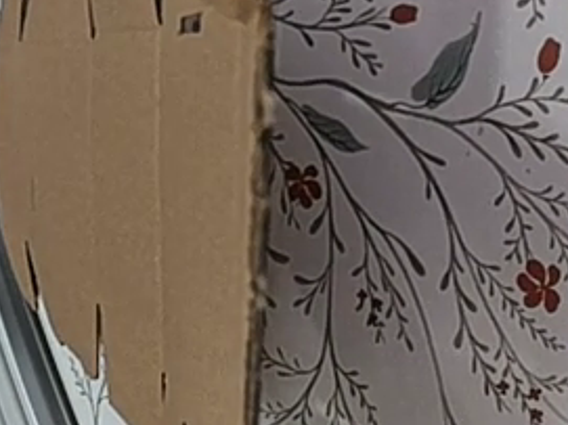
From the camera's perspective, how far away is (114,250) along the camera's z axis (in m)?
0.264

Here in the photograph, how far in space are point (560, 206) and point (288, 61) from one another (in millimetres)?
106

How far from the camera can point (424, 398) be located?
0.215 meters

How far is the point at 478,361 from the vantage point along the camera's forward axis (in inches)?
7.98

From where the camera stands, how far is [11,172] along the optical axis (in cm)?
37.0

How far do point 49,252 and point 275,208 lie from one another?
14.5 cm

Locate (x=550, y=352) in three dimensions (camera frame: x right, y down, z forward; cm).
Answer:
(7.4, 4.0, 18.8)

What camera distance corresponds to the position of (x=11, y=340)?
388 millimetres

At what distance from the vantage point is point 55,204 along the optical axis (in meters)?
0.325

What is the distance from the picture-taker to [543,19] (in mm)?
183

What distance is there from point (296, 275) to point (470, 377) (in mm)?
71

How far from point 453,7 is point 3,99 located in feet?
0.872

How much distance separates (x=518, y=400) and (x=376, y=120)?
0.313 feet

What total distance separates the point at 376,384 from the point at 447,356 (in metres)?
0.028

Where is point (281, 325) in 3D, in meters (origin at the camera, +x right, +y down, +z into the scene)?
(-0.001, 0.040, 0.251)

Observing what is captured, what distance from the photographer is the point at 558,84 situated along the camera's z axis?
18.2 cm

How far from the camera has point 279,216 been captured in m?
0.249

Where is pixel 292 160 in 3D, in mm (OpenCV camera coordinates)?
(3, -18, 244)

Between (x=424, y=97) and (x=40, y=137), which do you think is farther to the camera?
(x=40, y=137)
